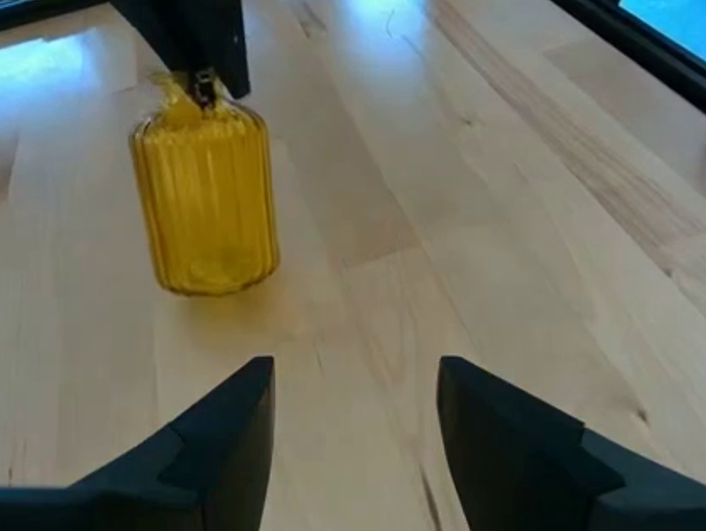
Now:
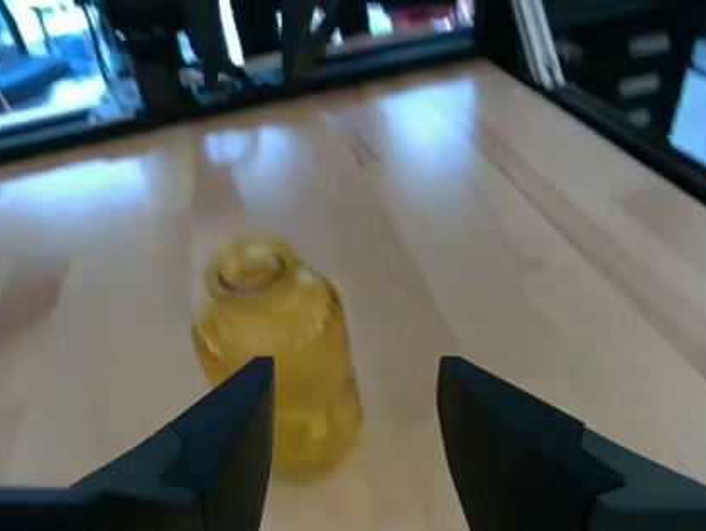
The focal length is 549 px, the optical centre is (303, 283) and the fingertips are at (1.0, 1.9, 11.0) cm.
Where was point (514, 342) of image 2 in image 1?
[444, 193]
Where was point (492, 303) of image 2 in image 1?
[426, 159]
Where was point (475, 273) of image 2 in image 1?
[413, 133]
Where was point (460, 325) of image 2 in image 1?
[395, 180]
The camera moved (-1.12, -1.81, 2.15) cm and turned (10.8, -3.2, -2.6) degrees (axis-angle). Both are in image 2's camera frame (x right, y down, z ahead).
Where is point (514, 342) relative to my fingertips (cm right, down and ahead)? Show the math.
In image 1: (444, 193)
Lens distortion: small
Corrected for the turn = (444, 193) rotated by (-10.8, 3.2, 2.6) degrees = (477, 304)
Parallax in y = 304 - 342 = -38 px
Pixels from centre = 304 - 283 = 21 px
Depth = (focal length · move down - pixels from centre · move ahead) / parallax = (549 · (-1.81) - 21 · 2.15) / (-38) = (-993.69 - 45.15) / (-38) = -1038.84 / (-38) = 27.3 cm
Right of the camera = (x - centre x) · depth / focal length = (514 - 303) · 27.3 / 549 = 10.5 cm
Down from the camera = (y - centre y) · depth / focal length = (342 - 283) · 27.3 / 549 = 2.9 cm
Offset = (right, down, depth) - fingertips = (10.5, 2.9, 27.3) - (1.0, 1.9, 11.0) = (9.5, 1.0, 16.3) cm
Between the fingers? no
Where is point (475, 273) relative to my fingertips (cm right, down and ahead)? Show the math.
In image 1: (413, 133)
Lens distortion: small
Corrected for the turn = (413, 133) rotated by (-10.8, 3.2, 2.6) degrees = (446, 244)
Parallax in x = 446 - 475 = -29 px
Pixels from centre = 446 - 303 = 143 px
Depth = (focal length · move right - pixels from centre · move ahead) / parallax = (549 · (-1.12) - 143 · 2.15) / (-29) = (-614.88 - 307.45) / (-29) = -922.33 / (-29) = 31.8 cm
Right of the camera = (x - centre x) · depth / focal length = (475 - 303) · 31.8 / 549 = 10.0 cm
Down from the camera = (y - centre y) · depth / focal length = (273 - 283) · 31.8 / 549 = -0.6 cm
Offset = (right, down, depth) - fingertips = (10.0, -0.6, 31.8) - (1.0, 1.9, 11.0) = (9.0, -2.5, 20.8) cm
Between the fingers? no
